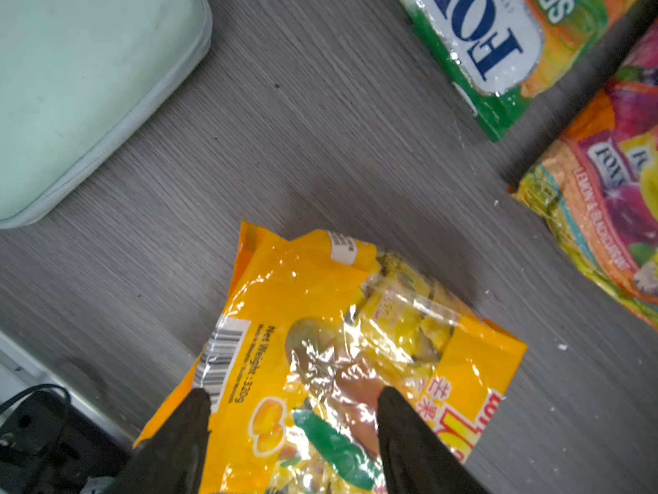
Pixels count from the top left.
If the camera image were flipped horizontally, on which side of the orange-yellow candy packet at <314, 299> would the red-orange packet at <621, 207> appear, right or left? Left
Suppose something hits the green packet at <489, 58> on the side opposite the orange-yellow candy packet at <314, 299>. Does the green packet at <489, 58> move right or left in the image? Left
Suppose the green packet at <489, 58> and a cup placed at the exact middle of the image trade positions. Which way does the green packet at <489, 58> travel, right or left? Left
